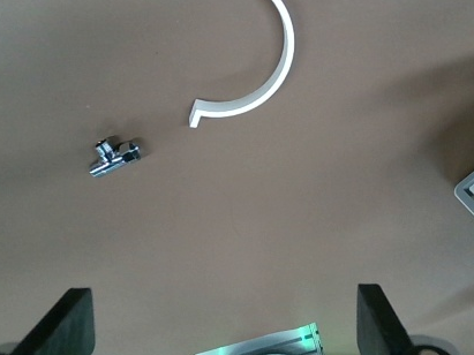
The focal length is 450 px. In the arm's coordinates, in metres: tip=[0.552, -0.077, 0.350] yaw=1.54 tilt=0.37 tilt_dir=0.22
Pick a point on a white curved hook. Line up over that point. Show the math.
White curved hook: pixel (212, 110)
Where the gripper would land: (213, 44)
Error right in the image ≈ -0.005 m
Error up in the image ≈ -0.072 m
Image right, in the arm's axes = (cos(yaw), sin(yaw)) = (cos(1.54), sin(1.54)) = (0.031, 1.000)
Image up, in the arm's axes = (-sin(yaw), cos(yaw)) = (-1.000, 0.031)
Move = error right × image right + error up × image up = -0.005 × (0.031, 1.000) + (-0.072) × (-1.000, 0.031) = (0.072, -0.007) m
Target = tip + move = (0.552, -0.077) + (0.072, -0.007) = (0.624, -0.084) m
Length of the move = √(0.072² + (-0.007)²) = 0.072 m
Already lined up (within 0.02 m)? 0.072 ≥ 0.02, so no
